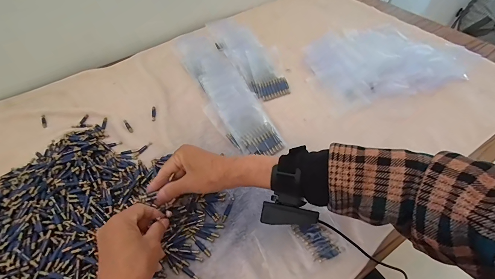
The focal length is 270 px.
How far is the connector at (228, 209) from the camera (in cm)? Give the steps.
Edge pixels: (233, 197), (222, 222)
Physical size: about 4.2 cm
Size in pixels = sqrt((233 - 222)^2 + (222 - 197)^2) = 27 px
Distance = focal length * physical size / size in pixels = 270 * 4.2 / 27 = 42.0 cm
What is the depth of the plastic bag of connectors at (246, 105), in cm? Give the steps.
Edge pixels: (209, 54), (272, 155)
Physical size: about 22.8 cm
Size in pixels = sqrt((272 - 209)^2 + (155 - 54)^2) = 119 px
Distance = focal length * physical size / size in pixels = 270 * 22.8 / 119 = 51.7 cm
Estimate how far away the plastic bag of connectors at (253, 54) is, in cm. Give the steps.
Edge pixels: (219, 20), (279, 96)
Physical size: about 22.6 cm
Size in pixels = sqrt((279 - 219)^2 + (96 - 20)^2) = 97 px
Distance = focal length * physical size / size in pixels = 270 * 22.6 / 97 = 62.9 cm
